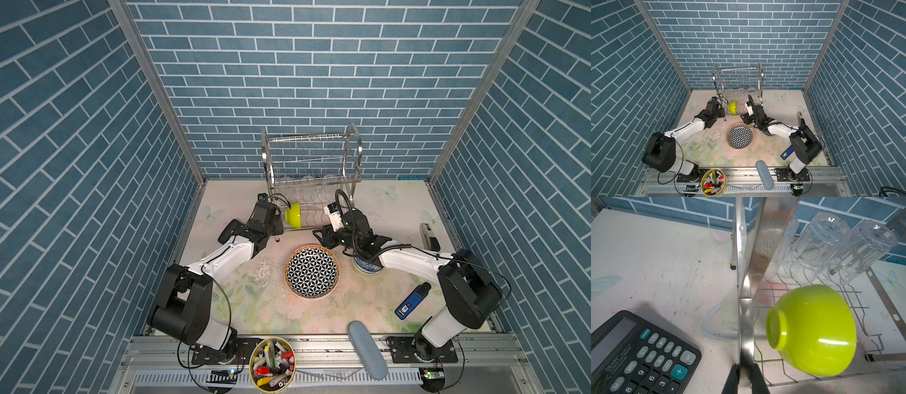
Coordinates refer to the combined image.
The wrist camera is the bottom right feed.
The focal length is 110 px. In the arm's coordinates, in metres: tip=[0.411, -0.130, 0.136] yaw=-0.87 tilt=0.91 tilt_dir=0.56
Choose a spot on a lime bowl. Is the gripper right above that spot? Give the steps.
Lime bowl: at (812, 330)
Spot straight below the gripper: (743, 369)
Error right in the picture ≈ 0.054 m
Error up in the picture ≈ 0.027 m
Picture right, in the arm's axes = (cos(yaw), sin(yaw)) = (cos(-0.87), sin(-0.87)) = (0.645, -0.764)
Picture up, in the arm's axes = (-sin(yaw), cos(yaw)) = (0.764, 0.645)
Move = error right × picture right + error up × picture up = 0.054 × (0.645, -0.764) + 0.027 × (0.764, 0.645) = (0.055, -0.024) m
Goal = tip + move = (0.411, -0.130) + (0.055, -0.024) = (0.466, -0.154) m
Distance to move = √(0.055² + (-0.024)²) = 0.060 m
Lined up (within 0.02 m)? 0.060 ≥ 0.02, so no
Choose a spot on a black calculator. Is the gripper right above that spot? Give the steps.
Black calculator: at (634, 355)
Spot straight below the gripper: (743, 369)
Error right in the picture ≈ -0.150 m
Error up in the picture ≈ 0.013 m
Picture right, in the arm's axes = (cos(yaw), sin(yaw)) = (cos(-0.87), sin(-0.87)) = (0.645, -0.764)
Picture up, in the arm's axes = (-sin(yaw), cos(yaw)) = (0.764, 0.645)
Move = error right × picture right + error up × picture up = -0.150 × (0.645, -0.764) + 0.013 × (0.764, 0.645) = (-0.087, 0.123) m
Goal = tip + move = (0.411, -0.130) + (-0.087, 0.123) = (0.324, -0.007) m
Distance to move = √((-0.087)² + 0.123²) = 0.151 m
Lined up (within 0.02 m)? 0.151 ≥ 0.02, so no
